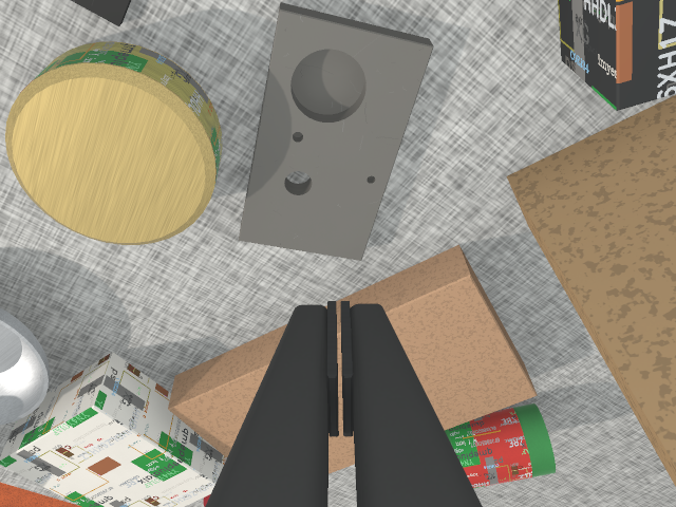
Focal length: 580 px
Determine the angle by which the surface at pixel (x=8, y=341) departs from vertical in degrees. Around 90°
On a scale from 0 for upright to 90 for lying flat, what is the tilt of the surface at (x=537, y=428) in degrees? Around 17°
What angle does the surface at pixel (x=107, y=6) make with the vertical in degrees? Around 90°
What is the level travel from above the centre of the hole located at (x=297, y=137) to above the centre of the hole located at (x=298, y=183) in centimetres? Around 2.4 centimetres
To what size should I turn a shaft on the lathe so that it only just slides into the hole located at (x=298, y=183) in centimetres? Around 1.3 centimetres
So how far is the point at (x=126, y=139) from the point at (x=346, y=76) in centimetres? Around 9.8 centimetres
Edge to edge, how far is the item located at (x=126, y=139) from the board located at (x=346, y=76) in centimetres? Around 1.5 centimetres
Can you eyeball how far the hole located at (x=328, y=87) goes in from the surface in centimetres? Around 0.9 centimetres
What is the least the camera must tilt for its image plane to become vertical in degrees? Around 53°
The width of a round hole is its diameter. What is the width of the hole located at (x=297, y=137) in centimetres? Around 0.5 centimetres
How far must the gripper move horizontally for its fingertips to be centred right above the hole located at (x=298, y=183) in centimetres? Around 5.0 centimetres
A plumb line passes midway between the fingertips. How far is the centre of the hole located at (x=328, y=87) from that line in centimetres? Around 0.4 centimetres
